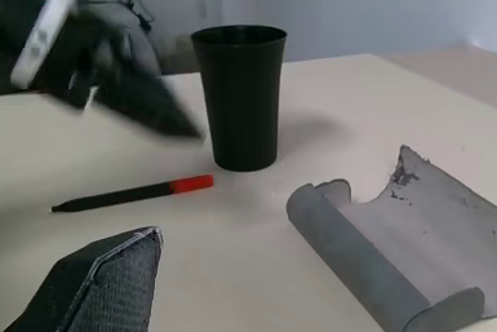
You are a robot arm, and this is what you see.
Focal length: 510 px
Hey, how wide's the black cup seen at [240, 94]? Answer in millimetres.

Around 65 mm, I'd say.

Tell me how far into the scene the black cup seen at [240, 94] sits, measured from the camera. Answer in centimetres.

Maybe 41.7 cm.

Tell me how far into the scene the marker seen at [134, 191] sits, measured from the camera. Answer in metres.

It's about 0.421 m away.

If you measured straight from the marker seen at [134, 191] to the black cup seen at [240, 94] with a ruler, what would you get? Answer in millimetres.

About 118 mm, straight-line.

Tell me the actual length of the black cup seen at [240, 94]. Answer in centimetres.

About 13.0 cm, I think.

